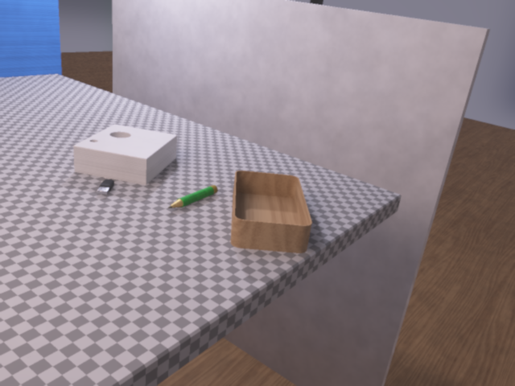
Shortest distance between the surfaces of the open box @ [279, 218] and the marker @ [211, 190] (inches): 0.8
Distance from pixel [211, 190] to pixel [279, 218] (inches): 4.0
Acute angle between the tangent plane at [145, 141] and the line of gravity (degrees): 90
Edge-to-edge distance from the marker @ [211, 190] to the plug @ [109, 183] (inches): 3.3
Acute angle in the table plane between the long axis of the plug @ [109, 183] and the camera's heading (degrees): 4
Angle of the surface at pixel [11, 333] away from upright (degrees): 90
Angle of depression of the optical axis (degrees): 23
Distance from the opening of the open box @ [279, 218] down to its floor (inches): 1.3
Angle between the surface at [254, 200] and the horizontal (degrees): 0
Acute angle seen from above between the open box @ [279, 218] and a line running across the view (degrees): 88
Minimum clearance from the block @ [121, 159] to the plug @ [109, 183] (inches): 0.8
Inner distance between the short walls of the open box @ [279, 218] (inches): 5.6
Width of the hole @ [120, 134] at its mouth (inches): 1.2
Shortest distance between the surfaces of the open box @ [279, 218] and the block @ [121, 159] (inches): 4.6
